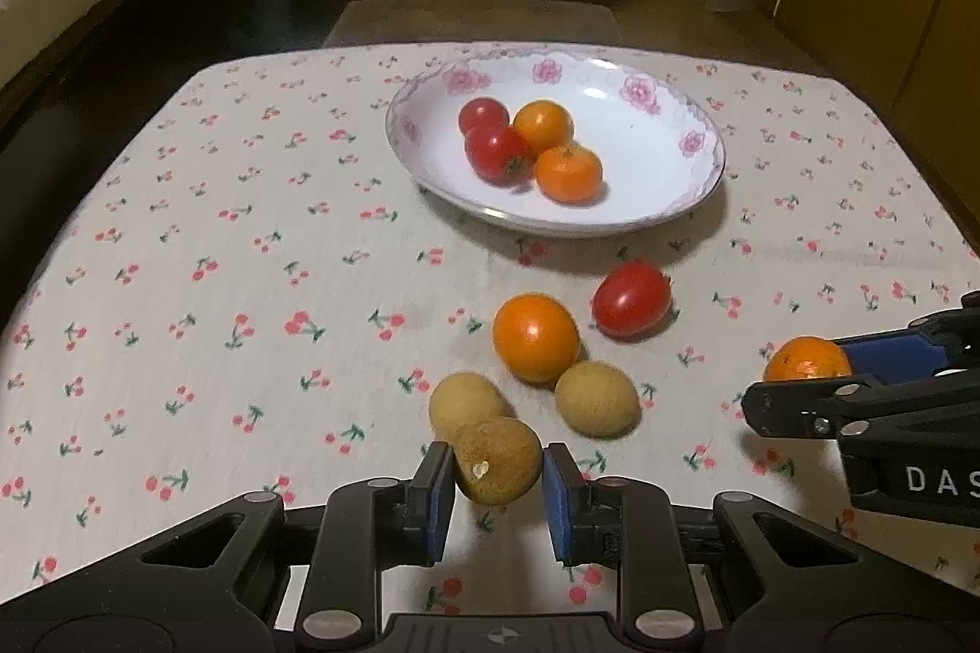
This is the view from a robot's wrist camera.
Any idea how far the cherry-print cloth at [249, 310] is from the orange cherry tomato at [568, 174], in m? 0.169
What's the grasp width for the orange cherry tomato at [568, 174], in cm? 3.4
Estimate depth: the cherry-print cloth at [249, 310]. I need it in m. 0.242
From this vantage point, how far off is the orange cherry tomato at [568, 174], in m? 0.276
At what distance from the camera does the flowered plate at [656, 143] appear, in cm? 32.4
